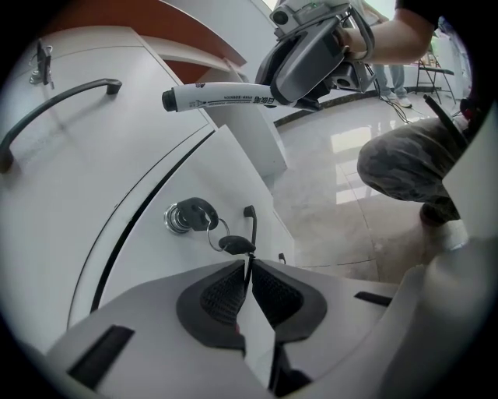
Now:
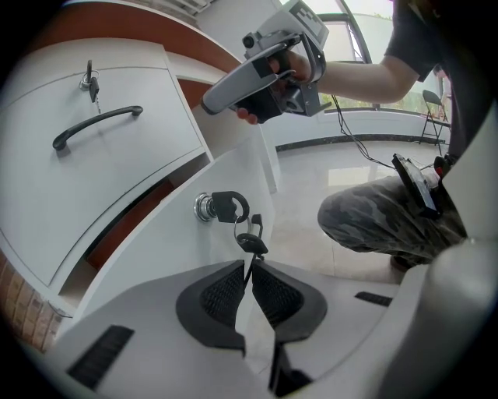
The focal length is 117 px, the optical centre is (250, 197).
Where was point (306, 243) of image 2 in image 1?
[336, 214]
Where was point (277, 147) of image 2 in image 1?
[275, 123]
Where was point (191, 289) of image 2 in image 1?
on the gripper
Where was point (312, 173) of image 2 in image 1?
[318, 142]
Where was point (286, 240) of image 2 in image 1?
[314, 215]
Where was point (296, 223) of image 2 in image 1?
[319, 195]
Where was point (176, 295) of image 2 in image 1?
on the gripper
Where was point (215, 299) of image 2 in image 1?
on the gripper
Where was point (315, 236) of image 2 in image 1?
[343, 205]
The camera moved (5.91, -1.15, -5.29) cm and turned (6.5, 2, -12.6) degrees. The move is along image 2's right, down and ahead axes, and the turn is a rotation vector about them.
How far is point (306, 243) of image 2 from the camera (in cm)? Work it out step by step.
In image 1: (336, 214)
Lens distortion: too large to triangulate
Depth ≈ 45.6 cm
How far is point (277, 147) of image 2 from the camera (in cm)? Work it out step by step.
In image 1: (275, 123)
Lens distortion: too large to triangulate
Depth ≈ 167.7 cm
